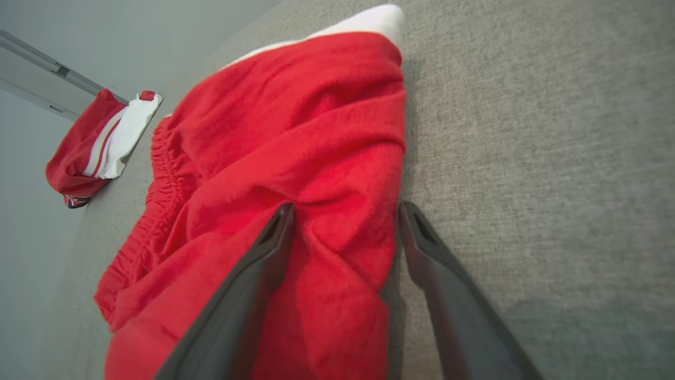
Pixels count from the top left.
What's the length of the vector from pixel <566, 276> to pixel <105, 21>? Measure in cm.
86.4
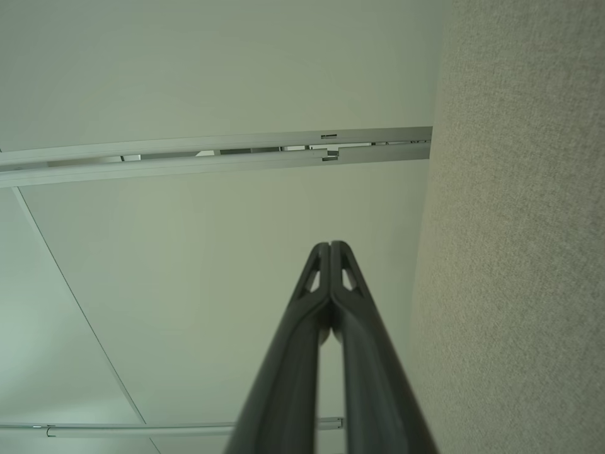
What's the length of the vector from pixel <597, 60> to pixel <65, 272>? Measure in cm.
98.3
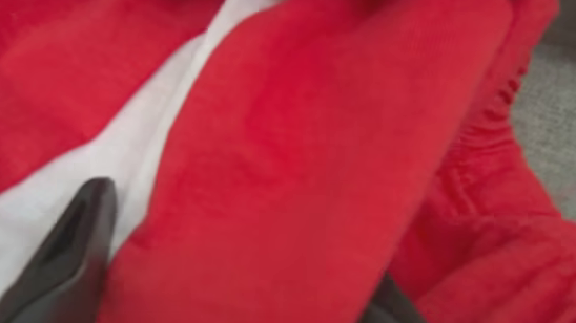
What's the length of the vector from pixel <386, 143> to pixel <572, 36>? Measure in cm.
7.5
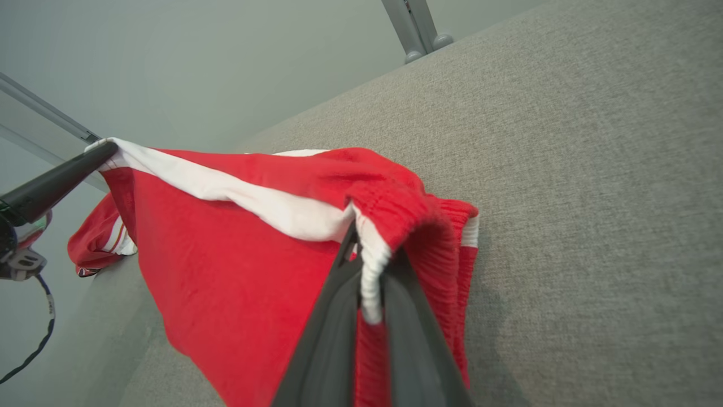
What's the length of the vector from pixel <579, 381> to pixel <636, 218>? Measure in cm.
7.2
